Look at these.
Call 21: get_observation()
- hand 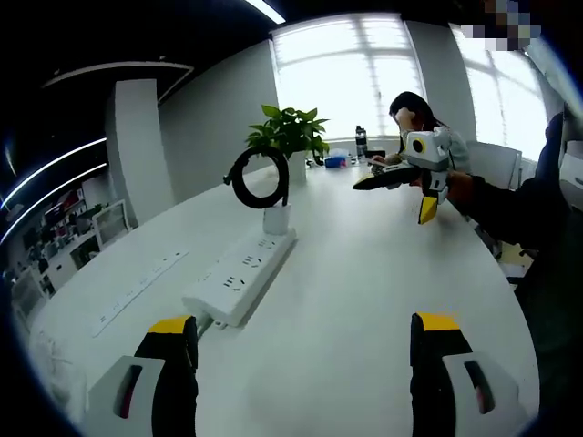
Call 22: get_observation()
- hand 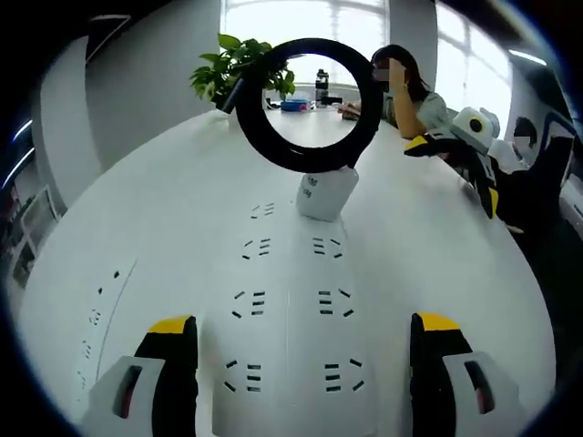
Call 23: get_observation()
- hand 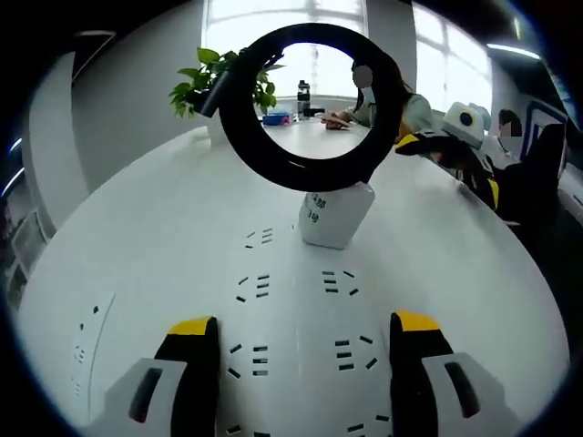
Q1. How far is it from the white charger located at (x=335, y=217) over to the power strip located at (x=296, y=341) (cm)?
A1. 8.1cm

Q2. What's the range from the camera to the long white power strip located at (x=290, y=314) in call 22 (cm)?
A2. 10.5cm

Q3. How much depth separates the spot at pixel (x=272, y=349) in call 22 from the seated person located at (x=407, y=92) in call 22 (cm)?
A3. 34.7cm

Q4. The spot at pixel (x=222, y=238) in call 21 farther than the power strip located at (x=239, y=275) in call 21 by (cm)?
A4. 17.8cm

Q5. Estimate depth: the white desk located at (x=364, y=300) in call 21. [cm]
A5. 19.9cm

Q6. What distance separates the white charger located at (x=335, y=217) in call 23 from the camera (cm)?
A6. 12.7cm

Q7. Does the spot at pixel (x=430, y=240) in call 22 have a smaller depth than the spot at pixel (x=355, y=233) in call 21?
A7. yes

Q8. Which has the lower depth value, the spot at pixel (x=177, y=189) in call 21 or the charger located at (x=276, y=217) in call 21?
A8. the charger located at (x=276, y=217) in call 21

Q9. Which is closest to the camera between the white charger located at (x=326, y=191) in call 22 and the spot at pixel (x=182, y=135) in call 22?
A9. the white charger located at (x=326, y=191) in call 22

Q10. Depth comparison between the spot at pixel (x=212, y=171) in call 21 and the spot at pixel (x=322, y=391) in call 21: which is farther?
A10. the spot at pixel (x=212, y=171) in call 21

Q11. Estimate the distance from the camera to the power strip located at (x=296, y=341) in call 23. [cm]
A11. 8.3cm

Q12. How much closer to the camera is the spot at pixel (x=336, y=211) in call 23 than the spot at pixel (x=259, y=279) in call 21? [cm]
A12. 11.1cm

